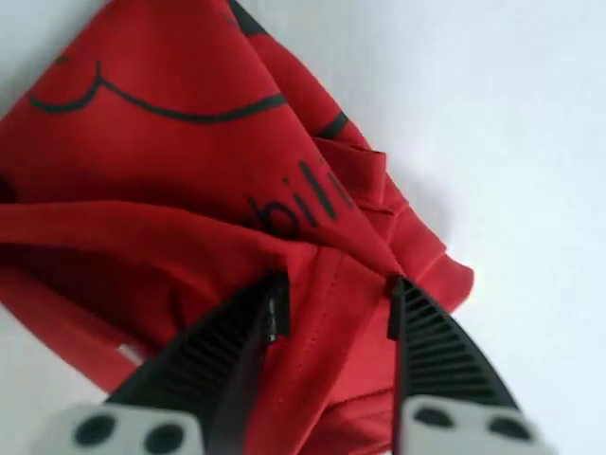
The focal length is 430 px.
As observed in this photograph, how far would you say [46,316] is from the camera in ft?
0.444

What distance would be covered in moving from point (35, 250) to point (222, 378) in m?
0.086

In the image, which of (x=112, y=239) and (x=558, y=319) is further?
(x=558, y=319)

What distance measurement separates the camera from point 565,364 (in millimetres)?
180

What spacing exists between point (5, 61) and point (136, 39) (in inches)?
1.88

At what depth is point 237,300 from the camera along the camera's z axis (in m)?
0.116

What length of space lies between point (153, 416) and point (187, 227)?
69 mm

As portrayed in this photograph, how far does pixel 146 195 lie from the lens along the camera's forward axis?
13.8cm

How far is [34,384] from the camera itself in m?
0.166

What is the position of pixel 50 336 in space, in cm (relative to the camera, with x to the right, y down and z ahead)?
(-8.4, 3.5, 13.7)

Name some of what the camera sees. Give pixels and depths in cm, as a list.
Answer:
- red shirt [170, 161]: 13.5 cm

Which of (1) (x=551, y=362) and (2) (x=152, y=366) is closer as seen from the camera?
(2) (x=152, y=366)

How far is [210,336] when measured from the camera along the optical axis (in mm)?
101

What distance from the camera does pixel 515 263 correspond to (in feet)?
0.544

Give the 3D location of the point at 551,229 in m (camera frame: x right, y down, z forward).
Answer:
(0.091, 0.001, 0.163)

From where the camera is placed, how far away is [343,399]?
0.152m

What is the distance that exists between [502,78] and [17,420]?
22.5 centimetres

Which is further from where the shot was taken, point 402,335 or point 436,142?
point 436,142
